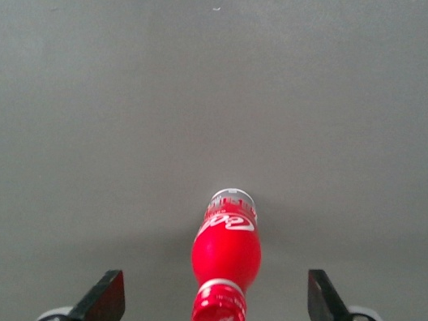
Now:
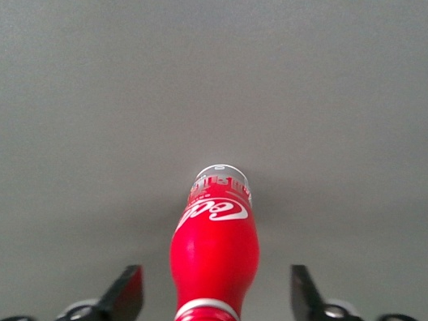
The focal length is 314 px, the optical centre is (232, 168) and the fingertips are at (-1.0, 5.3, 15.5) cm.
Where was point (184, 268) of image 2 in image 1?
[204, 261]
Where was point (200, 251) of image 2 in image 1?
[217, 250]
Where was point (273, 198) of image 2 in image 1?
[276, 221]
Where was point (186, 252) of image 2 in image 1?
[206, 250]
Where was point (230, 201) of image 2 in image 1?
[241, 217]
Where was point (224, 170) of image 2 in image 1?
[236, 194]
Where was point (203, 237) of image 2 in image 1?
[220, 240]
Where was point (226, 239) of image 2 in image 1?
[237, 243]
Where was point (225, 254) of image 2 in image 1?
[236, 253]
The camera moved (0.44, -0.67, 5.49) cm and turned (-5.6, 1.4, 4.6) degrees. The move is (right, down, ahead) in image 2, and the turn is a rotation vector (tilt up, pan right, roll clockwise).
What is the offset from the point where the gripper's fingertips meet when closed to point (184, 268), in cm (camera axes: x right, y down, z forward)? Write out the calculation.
Match in image 1: (204, 261)
Lens distortion: small
With the camera's turn undone = (204, 261) rotated by (5.6, -1.4, -4.6) degrees = (203, 231)
Parallax in y = 231 - 268 = -37 px
Pixels from centre = 231 - 168 = 63 px
Depth = (focal length · move down - pixels from centre · move ahead) / parallax = (314 · (-0.67) - 63 · 5.49) / (-37) = (-210.38 - 345.87) / (-37) = -556.25 / (-37) = 15.0 cm
Right of the camera = (x - centre x) · depth / focal length = (184 - 232) · 15.0 / 314 = -2.3 cm
Down from the camera = (y - centre y) · depth / focal length = (268 - 168) · 15.0 / 314 = 4.8 cm
Offset = (right, down, depth) - fingertips = (-2.3, 4.8, 15.0) - (-1.0, 5.3, 15.5) = (-1.3, -0.5, -0.5) cm
Between the fingers? yes
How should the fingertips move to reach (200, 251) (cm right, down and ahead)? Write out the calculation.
Match in image 1: (217, 250)
Lens distortion: small
With the camera's turn undone = (217, 250) rotated by (5.6, -1.4, -4.6) degrees = (215, 219)
Parallax in y = 219 - 251 = -32 px
Pixels from centre = 219 - 168 = 51 px
Depth = (focal length · move down - pixels from centre · move ahead) / parallax = (314 · (-0.67) - 51 · 5.49) / (-32) = (-210.38 - 279.99) / (-32) = -490.37 / (-32) = 15.3 cm
Right of the camera = (x - centre x) · depth / focal length = (200 - 232) · 15.3 / 314 = -1.6 cm
Down from the camera = (y - centre y) · depth / focal length = (251 - 168) · 15.3 / 314 = 4.0 cm
Offset = (right, down, depth) - fingertips = (-1.6, 4.0, 15.3) - (-1.0, 5.3, 15.5) = (-0.6, -1.3, -0.2) cm
Between the fingers? maybe
